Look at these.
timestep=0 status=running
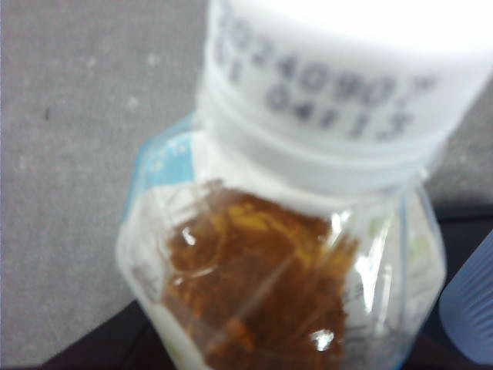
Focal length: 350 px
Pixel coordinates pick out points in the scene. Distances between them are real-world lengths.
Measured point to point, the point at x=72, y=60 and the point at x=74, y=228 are 23 centimeters apart.
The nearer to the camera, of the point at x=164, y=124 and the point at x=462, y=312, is the point at x=462, y=312.
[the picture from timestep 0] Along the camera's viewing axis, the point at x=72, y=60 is 40 centimeters out.
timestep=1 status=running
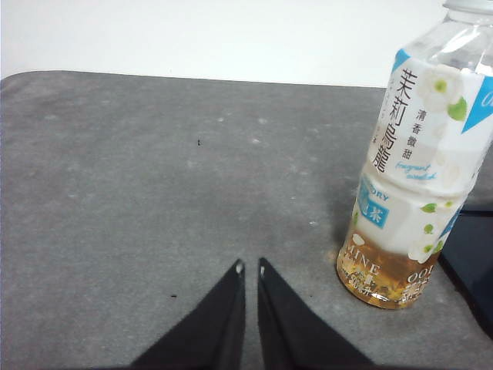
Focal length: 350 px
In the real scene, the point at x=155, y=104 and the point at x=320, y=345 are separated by 55 centimeters, point to point.
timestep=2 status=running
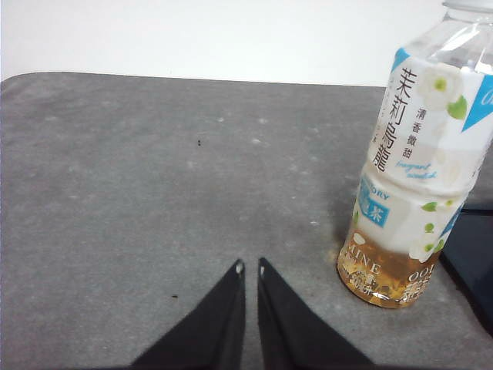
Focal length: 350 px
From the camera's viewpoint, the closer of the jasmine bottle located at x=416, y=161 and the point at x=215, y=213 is the jasmine bottle located at x=416, y=161.
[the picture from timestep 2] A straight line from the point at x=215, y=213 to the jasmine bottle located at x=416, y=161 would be 20 centimeters long.
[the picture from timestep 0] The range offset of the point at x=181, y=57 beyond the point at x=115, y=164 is 10 centimeters.
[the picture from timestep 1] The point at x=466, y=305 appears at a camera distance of 27 centimeters.
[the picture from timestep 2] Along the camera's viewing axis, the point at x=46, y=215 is 32 centimeters out.
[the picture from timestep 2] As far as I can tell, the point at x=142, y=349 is 22 centimeters from the camera.
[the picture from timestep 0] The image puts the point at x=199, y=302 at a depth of 12 centimeters.
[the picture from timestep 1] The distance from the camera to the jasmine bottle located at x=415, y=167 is 20 centimeters.
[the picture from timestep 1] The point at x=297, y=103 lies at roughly 62 centimeters from the camera.
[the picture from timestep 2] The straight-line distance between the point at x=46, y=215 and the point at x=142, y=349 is 18 centimeters.
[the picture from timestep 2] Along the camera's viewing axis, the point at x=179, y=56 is 67 centimeters out.
